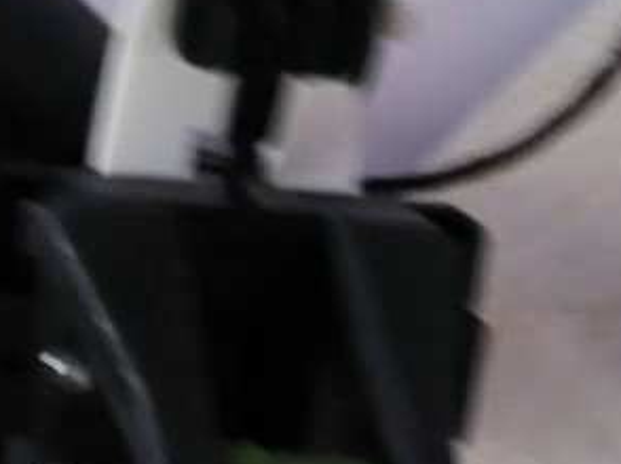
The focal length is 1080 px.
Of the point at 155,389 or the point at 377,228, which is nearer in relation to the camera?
the point at 155,389

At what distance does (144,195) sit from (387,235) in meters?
0.041

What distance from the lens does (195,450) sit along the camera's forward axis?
5.26 inches

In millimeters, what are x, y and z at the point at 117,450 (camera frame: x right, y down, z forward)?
(-32, 36, 172)

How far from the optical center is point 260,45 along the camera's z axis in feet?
0.575

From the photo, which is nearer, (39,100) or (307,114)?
(307,114)

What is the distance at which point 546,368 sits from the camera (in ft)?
1.569

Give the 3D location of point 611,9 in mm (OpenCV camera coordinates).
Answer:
(204, -152, 716)

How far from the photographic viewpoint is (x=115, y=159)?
203mm

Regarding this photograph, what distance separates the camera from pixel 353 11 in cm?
17.4

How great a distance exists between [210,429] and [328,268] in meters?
0.053

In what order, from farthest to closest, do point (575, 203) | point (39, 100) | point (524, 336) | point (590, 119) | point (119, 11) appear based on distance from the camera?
point (119, 11) > point (590, 119) > point (575, 203) > point (524, 336) > point (39, 100)

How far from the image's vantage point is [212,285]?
185 millimetres

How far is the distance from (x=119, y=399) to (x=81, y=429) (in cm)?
2.8

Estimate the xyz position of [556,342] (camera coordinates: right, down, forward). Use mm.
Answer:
(113, 50, 488)

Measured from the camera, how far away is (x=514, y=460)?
0.444 meters

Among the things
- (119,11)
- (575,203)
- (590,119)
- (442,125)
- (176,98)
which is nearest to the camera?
(176,98)

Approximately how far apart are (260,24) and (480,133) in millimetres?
553

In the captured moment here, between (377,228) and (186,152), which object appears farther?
(186,152)

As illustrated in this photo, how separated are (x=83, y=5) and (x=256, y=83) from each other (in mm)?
85

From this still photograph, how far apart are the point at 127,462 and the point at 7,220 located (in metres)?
0.049

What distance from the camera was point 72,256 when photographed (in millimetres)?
160

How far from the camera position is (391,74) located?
775 mm
